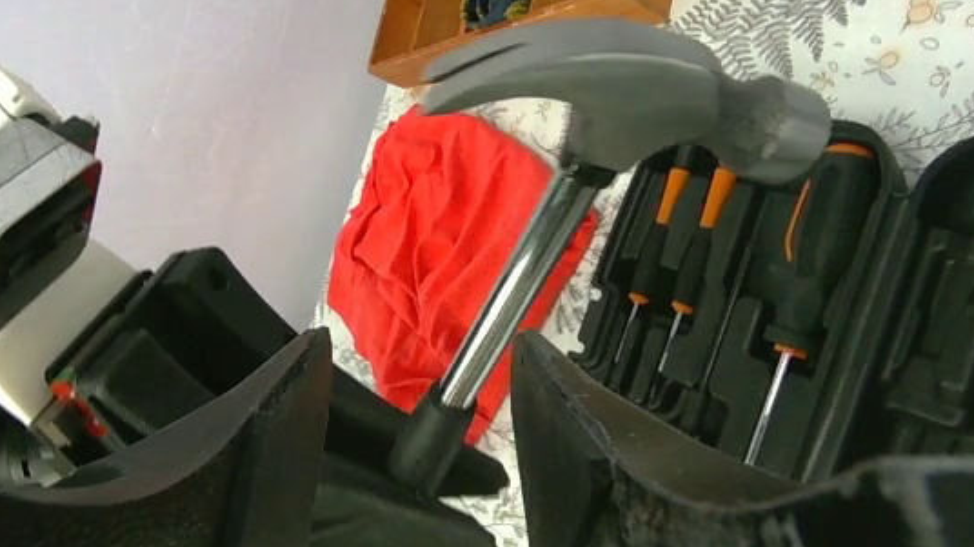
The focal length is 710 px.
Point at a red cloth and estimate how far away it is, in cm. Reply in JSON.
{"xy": [455, 191], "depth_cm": 57.5}
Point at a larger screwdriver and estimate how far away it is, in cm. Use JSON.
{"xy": [838, 193], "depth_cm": 31.0}
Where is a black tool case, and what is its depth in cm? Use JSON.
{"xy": [898, 378], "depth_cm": 28.2}
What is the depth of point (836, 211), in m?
0.31
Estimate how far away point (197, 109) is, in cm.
74.9
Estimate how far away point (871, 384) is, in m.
0.29
